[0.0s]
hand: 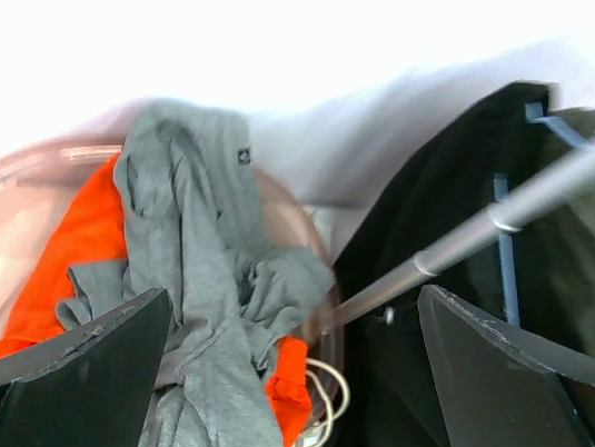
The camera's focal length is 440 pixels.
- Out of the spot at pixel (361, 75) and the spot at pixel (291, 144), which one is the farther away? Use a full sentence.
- Comparing the spot at pixel (361, 75) with the spot at pixel (291, 144), the object at greater depth is the spot at pixel (291, 144).
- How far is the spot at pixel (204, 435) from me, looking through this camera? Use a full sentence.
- The picture puts the spot at pixel (204, 435) at a depth of 35.2cm.
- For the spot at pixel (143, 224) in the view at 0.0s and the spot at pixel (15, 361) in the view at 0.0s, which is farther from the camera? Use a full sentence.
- Comparing the spot at pixel (143, 224) in the view at 0.0s with the spot at pixel (15, 361) in the view at 0.0s, the object at greater depth is the spot at pixel (143, 224) in the view at 0.0s.
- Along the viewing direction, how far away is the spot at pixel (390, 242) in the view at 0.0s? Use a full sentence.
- The z-distance from the camera to the spot at pixel (390, 242) in the view at 0.0s is 47.5cm.
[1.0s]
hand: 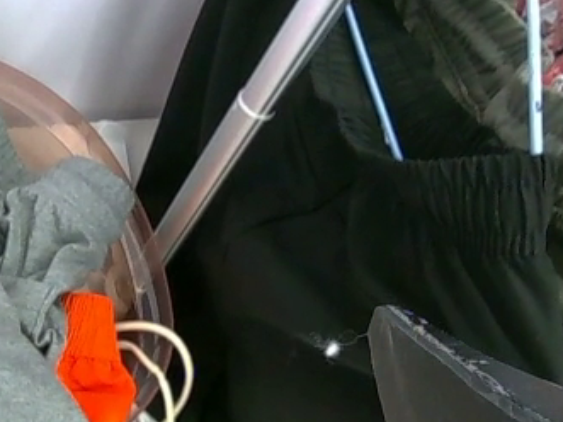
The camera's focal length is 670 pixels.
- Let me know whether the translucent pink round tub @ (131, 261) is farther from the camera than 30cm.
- yes
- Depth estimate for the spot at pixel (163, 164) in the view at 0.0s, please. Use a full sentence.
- The estimated depth of the spot at pixel (163, 164) in the view at 0.0s from the camera is 48.2cm.
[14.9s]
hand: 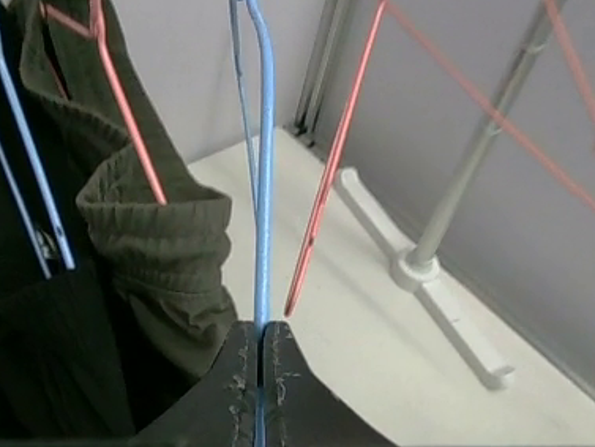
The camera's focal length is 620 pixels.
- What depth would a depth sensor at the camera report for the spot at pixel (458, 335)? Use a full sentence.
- The distance between the camera and the spot at pixel (458, 335) comes out to 75.3cm.
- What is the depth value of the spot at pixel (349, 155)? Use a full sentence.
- In this image, the depth of the spot at pixel (349, 155) is roughly 99.7cm.
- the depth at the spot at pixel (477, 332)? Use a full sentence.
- In camera coordinates, the spot at pixel (477, 332) has a depth of 75.8cm.
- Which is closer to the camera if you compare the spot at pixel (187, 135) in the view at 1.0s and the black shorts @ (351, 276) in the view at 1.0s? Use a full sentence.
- Of the spot at pixel (187, 135) in the view at 1.0s and the black shorts @ (351, 276) in the view at 1.0s, the lower depth value goes to the black shorts @ (351, 276) in the view at 1.0s.
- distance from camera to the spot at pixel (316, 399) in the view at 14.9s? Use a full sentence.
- The camera sees the spot at pixel (316, 399) in the view at 14.9s at a depth of 9.4cm.
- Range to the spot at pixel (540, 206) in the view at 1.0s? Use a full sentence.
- From where the picture was taken, the spot at pixel (540, 206) in the view at 1.0s is about 26.8cm away.
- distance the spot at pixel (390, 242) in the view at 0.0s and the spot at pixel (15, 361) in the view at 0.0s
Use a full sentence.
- The spot at pixel (15, 361) in the view at 0.0s lies at a distance from the spot at pixel (390, 242) in the view at 0.0s of about 42.1cm.
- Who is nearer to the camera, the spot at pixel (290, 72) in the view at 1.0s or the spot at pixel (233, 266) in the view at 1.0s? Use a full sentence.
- In the comparison between the spot at pixel (290, 72) in the view at 1.0s and the spot at pixel (233, 266) in the view at 1.0s, the closer to the camera is the spot at pixel (290, 72) in the view at 1.0s.
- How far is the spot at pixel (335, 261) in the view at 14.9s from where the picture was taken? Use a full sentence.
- The distance between the camera and the spot at pixel (335, 261) in the view at 14.9s comes out to 81.3cm.
